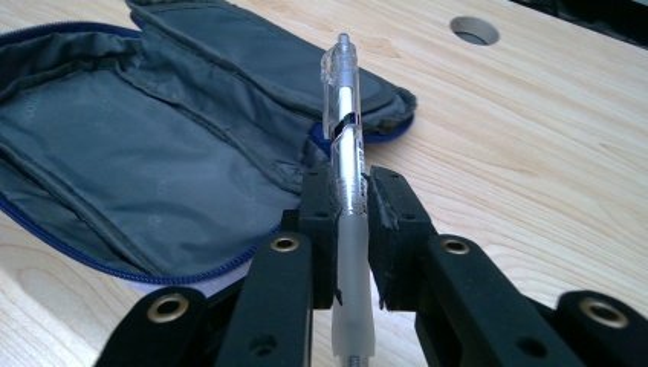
Q1. Quick one: depth of the surface at (x=77, y=286)?
A1. 166 mm

Q2. Quick one: depth of the surface at (x=210, y=110)?
A2. 223 mm

Q3. Quick one: depth of the surface at (x=168, y=78)?
A3. 236 mm

